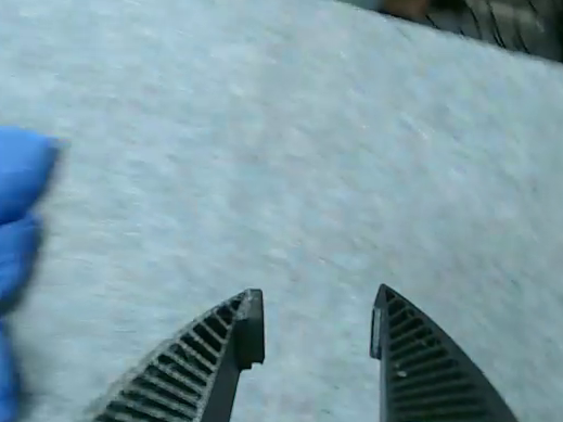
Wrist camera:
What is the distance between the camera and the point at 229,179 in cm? 30.3 cm or so.
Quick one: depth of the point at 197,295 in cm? 28.4 cm from the camera.
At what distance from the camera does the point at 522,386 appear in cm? Its depth is about 28.3 cm.
